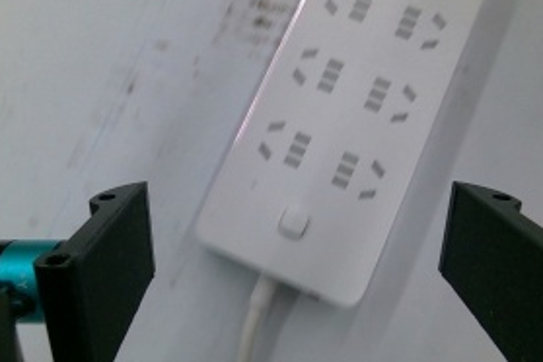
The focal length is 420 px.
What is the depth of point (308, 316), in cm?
22.4
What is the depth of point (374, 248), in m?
0.199
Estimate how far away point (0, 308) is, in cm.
6.6
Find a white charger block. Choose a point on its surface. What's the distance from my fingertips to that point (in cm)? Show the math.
Where the fingertips would meet: at (296, 232), depth ~ 11.4 cm
White charger block: at (304, 199), depth ~ 20.4 cm
Ahead = object depth - fingertip depth = 20.4 - 11.4 = 9.0 cm
Right of the fingertips ~ 1.1 cm
Down from the fingertips ~ -1.0 cm
Straight-line distance = sqrt(ahead**2 + right**2 + down**2) = sqrt(9.0**2 + 1.1**2 + (-1.0)**2) = 9.1 cm
